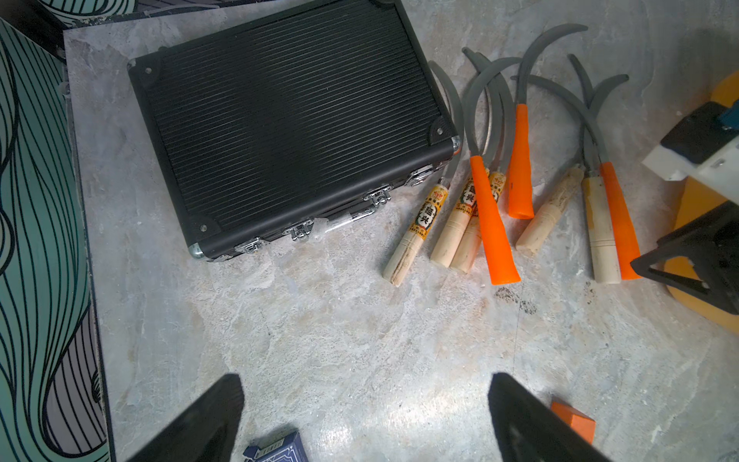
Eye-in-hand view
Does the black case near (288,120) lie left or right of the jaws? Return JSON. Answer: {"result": "left"}
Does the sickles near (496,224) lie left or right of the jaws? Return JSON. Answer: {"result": "right"}
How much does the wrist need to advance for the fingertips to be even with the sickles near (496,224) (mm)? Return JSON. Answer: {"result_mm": 200}
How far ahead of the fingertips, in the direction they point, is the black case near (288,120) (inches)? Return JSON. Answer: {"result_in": 8.8}
